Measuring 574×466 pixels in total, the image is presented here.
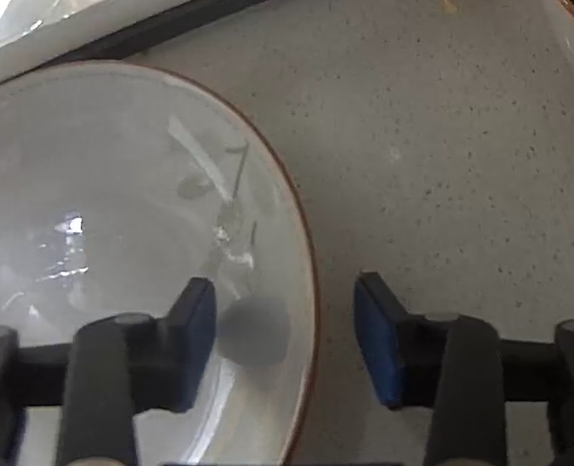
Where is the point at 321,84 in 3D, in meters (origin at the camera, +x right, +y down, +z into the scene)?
(0.012, -0.052, 0.215)

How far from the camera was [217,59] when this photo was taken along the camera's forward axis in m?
0.232

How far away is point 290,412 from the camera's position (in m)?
0.125

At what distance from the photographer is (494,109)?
19.2cm

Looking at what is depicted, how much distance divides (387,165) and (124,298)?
0.093m

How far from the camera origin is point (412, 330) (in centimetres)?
10.3

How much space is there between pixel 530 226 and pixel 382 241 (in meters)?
0.044

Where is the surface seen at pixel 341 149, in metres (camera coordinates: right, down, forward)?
(0.018, -0.027, 0.202)

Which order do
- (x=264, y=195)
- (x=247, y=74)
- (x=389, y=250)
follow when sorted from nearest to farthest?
(x=264, y=195) < (x=389, y=250) < (x=247, y=74)

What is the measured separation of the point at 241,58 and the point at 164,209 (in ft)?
0.228

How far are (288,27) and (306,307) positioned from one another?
0.425 ft

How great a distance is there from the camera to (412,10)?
217 mm

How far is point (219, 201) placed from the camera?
0.599ft

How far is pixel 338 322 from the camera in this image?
0.179m

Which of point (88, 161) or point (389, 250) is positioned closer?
point (389, 250)

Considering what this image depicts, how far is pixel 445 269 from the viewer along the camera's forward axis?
176mm

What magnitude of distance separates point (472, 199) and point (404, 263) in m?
0.028

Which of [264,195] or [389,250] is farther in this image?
[389,250]

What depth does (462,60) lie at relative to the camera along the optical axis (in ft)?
0.667

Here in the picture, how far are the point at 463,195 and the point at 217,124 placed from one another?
0.249 ft

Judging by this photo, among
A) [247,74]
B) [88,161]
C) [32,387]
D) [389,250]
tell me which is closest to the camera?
[32,387]

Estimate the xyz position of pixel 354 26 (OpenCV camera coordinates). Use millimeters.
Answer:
(25, -75, 222)

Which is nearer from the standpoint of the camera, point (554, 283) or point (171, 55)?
point (554, 283)
